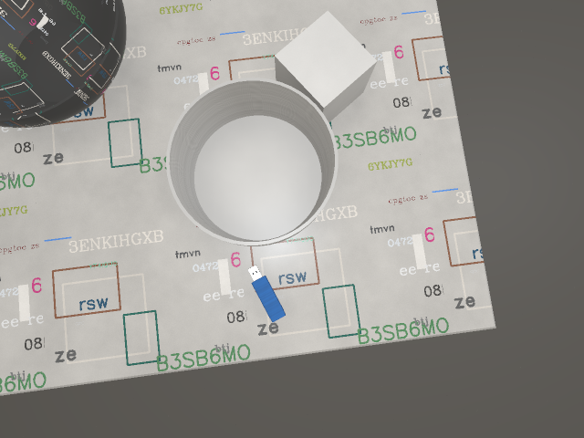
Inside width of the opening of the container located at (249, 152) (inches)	5
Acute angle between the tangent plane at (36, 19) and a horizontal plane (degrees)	37
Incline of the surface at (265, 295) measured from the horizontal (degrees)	0
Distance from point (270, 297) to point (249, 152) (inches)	5
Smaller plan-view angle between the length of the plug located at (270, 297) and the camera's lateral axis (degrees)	62
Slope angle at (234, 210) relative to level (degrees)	0
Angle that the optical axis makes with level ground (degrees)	83
